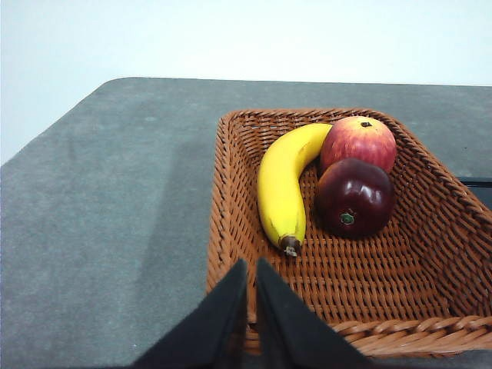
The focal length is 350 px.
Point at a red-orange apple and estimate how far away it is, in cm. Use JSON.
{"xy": [358, 142], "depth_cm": 31.5}
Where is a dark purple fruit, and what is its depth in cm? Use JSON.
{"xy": [355, 197], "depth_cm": 26.9}
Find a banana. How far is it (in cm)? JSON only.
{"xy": [283, 185], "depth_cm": 29.0}
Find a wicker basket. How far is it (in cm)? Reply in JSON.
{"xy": [231, 231], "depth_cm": 22.5}
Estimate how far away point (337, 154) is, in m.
0.323
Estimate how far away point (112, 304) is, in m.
0.245
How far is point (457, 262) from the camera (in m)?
0.246
